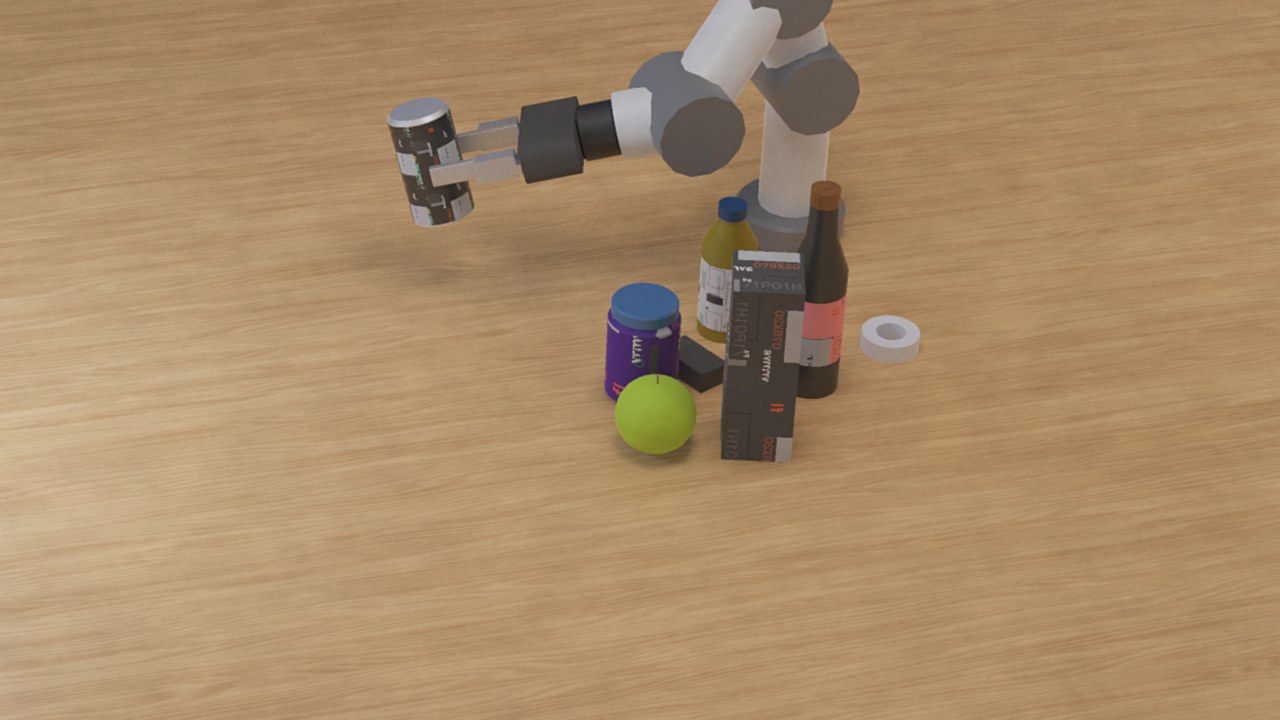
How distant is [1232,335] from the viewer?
3173 mm

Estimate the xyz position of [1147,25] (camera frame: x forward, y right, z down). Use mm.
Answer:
(3752, 635, -418)

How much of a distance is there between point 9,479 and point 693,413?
2.166 feet

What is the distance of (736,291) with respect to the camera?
2835 mm

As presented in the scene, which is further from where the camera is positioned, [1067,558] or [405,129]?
[405,129]

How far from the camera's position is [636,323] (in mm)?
2951

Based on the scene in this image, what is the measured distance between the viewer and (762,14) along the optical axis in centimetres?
307.8

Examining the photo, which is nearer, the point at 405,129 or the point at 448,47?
the point at 405,129

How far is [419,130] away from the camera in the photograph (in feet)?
10.005

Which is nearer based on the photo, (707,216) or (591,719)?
(591,719)

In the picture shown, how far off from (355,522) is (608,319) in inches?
13.30

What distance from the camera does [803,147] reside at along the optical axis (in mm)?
3214

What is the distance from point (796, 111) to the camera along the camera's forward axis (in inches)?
124.63

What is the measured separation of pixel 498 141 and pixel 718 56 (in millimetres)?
251

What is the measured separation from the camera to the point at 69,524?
9.233 ft

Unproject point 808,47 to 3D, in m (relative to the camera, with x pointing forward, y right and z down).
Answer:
(3.146, 0.177, -0.328)

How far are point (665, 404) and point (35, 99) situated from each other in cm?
98.3

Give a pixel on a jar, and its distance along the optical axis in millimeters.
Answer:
[641, 335], 2955 millimeters
